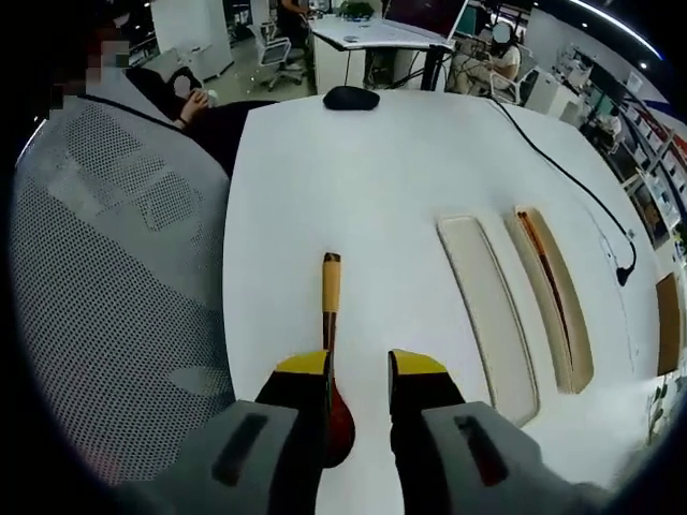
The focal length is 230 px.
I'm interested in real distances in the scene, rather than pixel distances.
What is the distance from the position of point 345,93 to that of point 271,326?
1.223 ft

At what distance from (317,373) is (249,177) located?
0.855 feet

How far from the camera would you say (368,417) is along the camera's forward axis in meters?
0.142

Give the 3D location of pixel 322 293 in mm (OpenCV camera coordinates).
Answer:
(-29, 37, 191)

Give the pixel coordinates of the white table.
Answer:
(322, 172)

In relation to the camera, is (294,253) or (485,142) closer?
(294,253)

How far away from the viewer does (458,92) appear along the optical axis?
155.4cm

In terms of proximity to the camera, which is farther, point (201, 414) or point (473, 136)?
point (473, 136)

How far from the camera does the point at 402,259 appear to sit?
0.209 meters

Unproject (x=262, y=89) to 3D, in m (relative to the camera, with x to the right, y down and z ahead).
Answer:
(-1.126, -1.943, 2.060)

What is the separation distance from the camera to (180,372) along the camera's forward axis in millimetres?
130

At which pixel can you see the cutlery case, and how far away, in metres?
(488, 317), 0.180 metres

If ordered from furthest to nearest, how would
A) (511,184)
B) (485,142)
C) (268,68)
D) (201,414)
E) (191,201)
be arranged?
(268,68) > (485,142) > (511,184) > (191,201) > (201,414)

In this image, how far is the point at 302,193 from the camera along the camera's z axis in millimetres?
246

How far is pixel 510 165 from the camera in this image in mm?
289

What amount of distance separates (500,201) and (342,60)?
1964 millimetres

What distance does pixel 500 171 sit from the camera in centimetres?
27.9

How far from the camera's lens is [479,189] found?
0.841 feet

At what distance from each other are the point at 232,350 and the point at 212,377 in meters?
0.043
